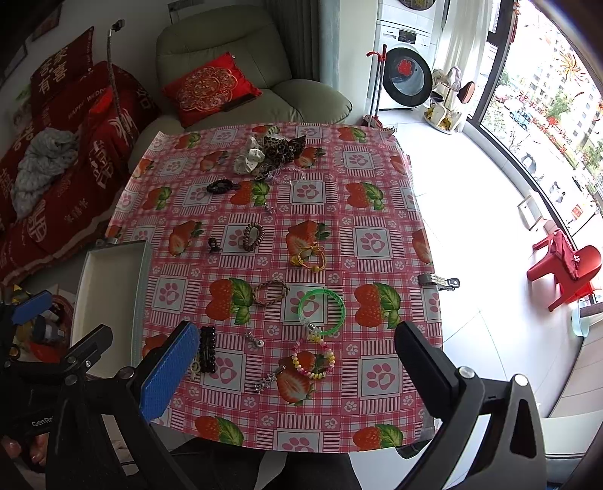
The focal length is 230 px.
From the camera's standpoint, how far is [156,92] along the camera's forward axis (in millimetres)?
1124

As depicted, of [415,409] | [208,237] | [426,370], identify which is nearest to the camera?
[426,370]

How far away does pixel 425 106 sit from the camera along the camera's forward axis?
1706 mm

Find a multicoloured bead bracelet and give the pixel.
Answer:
[312, 357]

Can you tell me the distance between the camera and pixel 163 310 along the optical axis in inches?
14.88

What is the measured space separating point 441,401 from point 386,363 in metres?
0.306

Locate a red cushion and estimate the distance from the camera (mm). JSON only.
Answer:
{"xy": [209, 88], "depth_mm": 856}

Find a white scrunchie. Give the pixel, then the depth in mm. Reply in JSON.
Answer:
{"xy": [248, 158], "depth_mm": 501}

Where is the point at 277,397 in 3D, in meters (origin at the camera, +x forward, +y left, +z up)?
(0.310, 0.028, -0.215)

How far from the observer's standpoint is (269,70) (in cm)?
100.2

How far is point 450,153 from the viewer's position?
147.2cm

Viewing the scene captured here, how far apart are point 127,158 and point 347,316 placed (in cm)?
114.7

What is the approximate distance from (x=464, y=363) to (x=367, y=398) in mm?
946

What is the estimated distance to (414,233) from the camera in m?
0.438

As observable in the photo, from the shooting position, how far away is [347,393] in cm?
30.9

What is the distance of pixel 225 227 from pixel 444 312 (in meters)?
1.070

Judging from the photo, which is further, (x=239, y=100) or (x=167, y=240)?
(x=239, y=100)

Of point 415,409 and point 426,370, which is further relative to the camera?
point 415,409

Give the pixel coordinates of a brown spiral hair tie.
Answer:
(251,237)

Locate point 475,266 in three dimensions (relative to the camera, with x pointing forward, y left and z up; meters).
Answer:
(1.047, -1.044, -0.055)

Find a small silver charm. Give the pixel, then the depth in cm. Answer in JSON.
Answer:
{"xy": [254, 341], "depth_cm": 35.3}

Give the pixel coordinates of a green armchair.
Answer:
[225, 41]

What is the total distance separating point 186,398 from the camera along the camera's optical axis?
0.307 meters
